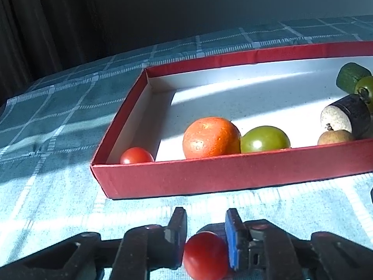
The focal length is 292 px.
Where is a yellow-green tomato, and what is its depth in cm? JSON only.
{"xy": [265, 140], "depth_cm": 18.9}
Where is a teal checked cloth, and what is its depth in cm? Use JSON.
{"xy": [20, 177], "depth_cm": 25.8}
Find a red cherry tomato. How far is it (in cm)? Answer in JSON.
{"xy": [206, 263], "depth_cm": 12.7}
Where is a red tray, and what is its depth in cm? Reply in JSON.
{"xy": [286, 165], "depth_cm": 17.9}
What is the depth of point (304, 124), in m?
0.248
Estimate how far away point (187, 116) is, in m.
0.291
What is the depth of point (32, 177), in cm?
25.5
